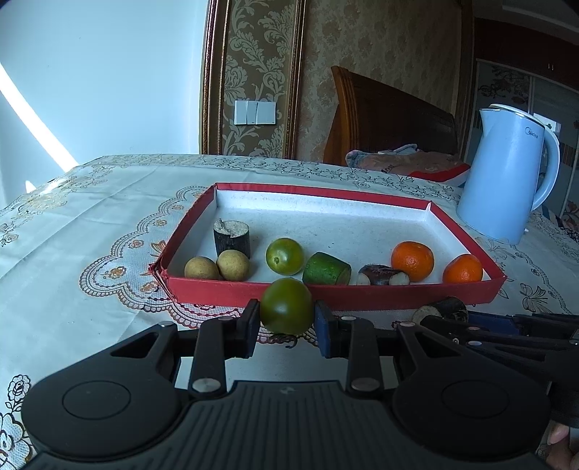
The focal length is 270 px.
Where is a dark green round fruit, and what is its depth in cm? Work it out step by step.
Position in the image: (287, 306)
Edges: (285, 335), (288, 278)
Apparent span = sqrt((288 - 285)^2 + (335 - 278)^2) = 57 px
Physical span: about 3.2 cm
Depth = focal length * physical span / apparent span = 270 * 3.2 / 57 = 15.2 cm
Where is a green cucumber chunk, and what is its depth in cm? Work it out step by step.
Position in the image: (326, 269)
Edges: (305, 267), (351, 269)
Apparent span = sqrt((351 - 305)^2 + (269 - 267)^2) = 46 px
Physical span: about 3.8 cm
Depth = focal length * physical span / apparent span = 270 * 3.8 / 46 = 22.3 cm
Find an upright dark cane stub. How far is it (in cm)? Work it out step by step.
Position in the image: (232, 238)
Edges: (213, 237), (249, 239)
Apparent span = sqrt((249 - 213)^2 + (239 - 237)^2) = 36 px
Physical span: about 3.3 cm
Depth = focal length * physical span / apparent span = 270 * 3.3 / 36 = 24.8 cm
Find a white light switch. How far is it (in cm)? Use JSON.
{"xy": [253, 111], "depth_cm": 90.8}
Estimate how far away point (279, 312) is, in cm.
14.0
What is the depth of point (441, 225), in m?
0.334
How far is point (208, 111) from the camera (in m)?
0.802
